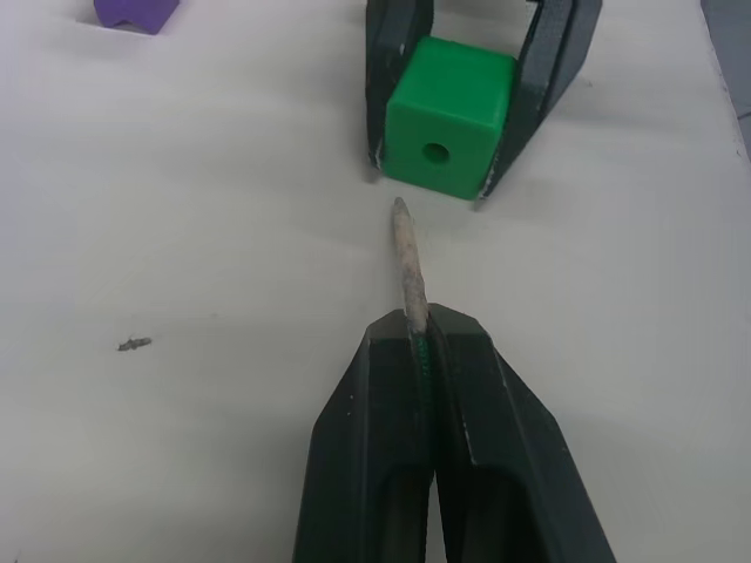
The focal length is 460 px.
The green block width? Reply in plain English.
The green block is approximately 0.028 m in width.
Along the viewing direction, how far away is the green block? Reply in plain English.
Seen from the camera, the green block lies at a depth of 0.111 m.
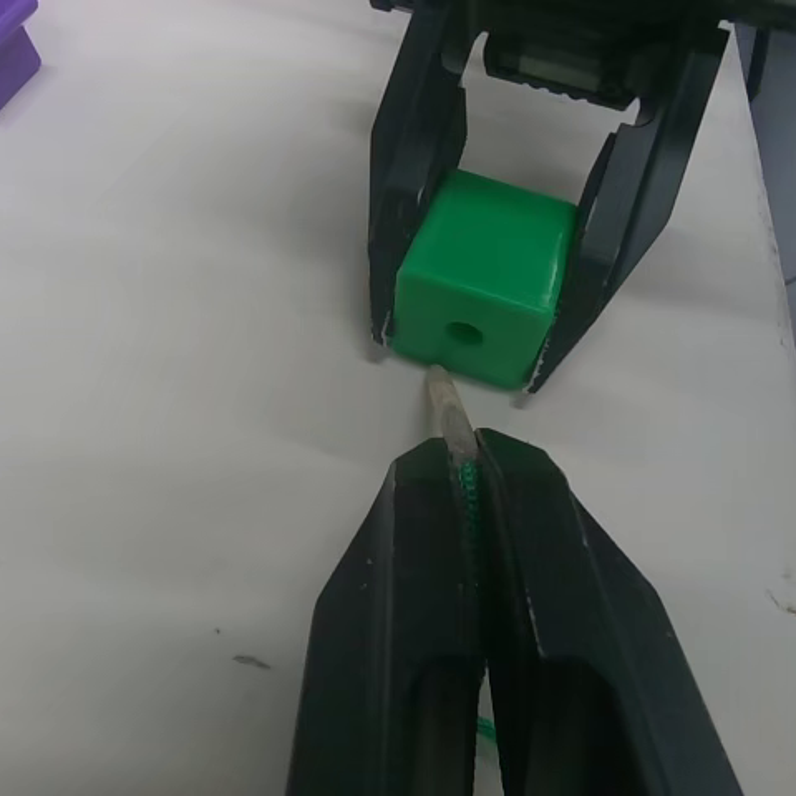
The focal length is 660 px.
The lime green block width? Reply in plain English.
The lime green block is approximately 0.029 m in width.
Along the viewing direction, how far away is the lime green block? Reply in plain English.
Seen from the camera, the lime green block lies at a depth of 0.121 m.
